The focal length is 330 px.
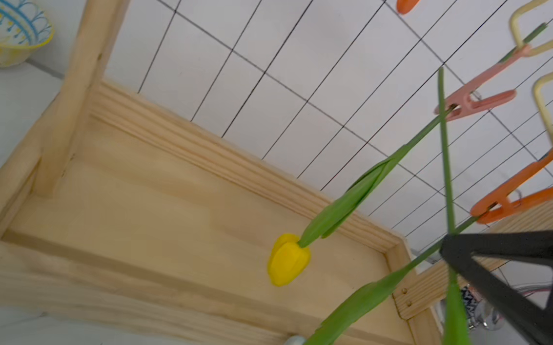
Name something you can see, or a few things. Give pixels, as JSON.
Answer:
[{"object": "pink clothespin", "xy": [472, 96]}, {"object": "orange clothespin", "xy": [513, 201]}, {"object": "yellow tulip", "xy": [288, 259]}]

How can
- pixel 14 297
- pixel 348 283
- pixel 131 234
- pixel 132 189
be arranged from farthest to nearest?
pixel 348 283 > pixel 132 189 > pixel 131 234 > pixel 14 297

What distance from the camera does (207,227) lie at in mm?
386

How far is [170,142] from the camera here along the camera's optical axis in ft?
1.336

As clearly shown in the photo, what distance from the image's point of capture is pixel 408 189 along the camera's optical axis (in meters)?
0.622

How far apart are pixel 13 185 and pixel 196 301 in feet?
0.512

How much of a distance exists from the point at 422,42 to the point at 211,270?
391mm

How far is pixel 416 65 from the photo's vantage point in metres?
0.470

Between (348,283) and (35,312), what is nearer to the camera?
(35,312)

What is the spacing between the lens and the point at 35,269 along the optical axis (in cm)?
21.5

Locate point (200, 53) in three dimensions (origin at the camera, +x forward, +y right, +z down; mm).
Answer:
(420, -93, -137)

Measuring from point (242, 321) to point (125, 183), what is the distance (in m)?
0.184

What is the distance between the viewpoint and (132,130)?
1.286 feet

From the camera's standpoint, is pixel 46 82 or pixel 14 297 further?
pixel 46 82

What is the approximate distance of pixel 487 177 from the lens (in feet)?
2.042

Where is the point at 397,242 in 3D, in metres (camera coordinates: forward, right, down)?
(0.581, 0.219, 0.120)

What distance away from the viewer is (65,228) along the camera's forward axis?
0.289m

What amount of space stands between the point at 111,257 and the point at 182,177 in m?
0.133
